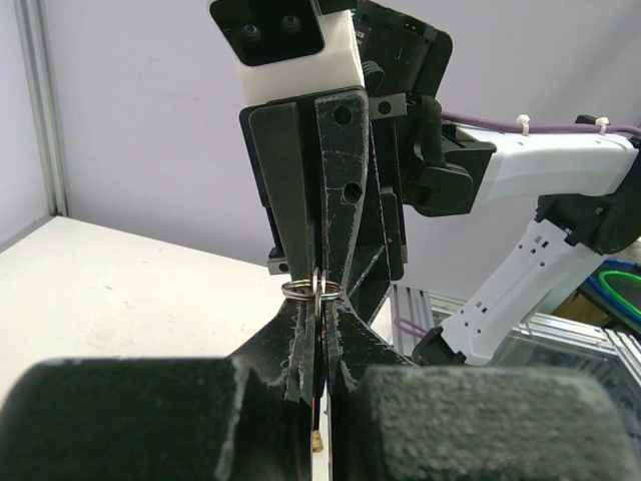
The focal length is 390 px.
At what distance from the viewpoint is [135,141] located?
74.7 centimetres

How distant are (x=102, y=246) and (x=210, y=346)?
32.7 centimetres

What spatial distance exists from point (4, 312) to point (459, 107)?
30.52 inches

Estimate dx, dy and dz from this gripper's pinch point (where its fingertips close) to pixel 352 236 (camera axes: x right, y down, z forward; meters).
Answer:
(0.013, -0.021, 0.017)

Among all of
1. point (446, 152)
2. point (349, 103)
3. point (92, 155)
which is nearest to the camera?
point (349, 103)

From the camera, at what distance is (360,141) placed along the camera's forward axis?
0.169m

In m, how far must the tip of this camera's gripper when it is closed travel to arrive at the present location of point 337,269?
0.017

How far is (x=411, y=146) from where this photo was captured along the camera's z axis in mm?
272

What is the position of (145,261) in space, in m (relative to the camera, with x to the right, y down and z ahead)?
(-0.332, 0.031, 0.741)

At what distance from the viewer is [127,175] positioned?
30.93 inches

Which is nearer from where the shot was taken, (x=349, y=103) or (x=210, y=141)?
(x=349, y=103)

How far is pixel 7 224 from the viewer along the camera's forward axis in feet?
2.337

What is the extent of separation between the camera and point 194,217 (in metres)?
0.820

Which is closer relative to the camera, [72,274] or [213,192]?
[72,274]

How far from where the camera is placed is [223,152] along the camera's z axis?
0.739 m

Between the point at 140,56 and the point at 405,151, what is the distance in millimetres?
598

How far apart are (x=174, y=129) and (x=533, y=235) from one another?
2.036 ft

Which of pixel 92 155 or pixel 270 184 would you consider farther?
pixel 92 155

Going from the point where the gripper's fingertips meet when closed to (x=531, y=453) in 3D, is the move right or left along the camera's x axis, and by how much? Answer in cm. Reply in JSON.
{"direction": "right", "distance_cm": 1.6}

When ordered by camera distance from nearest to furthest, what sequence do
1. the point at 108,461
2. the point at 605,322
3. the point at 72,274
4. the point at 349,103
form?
the point at 108,461
the point at 349,103
the point at 72,274
the point at 605,322

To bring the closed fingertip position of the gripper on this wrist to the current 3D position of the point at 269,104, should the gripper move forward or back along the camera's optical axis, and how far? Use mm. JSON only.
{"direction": "forward", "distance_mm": 27}

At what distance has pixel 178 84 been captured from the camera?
0.685 metres

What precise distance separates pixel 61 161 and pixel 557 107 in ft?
3.016

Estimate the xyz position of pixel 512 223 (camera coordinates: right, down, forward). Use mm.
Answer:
(371, -40, 758)

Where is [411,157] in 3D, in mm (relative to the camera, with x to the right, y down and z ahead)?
(63, -60, 272)

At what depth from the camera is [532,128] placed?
0.355 metres

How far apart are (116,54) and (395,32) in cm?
62.7
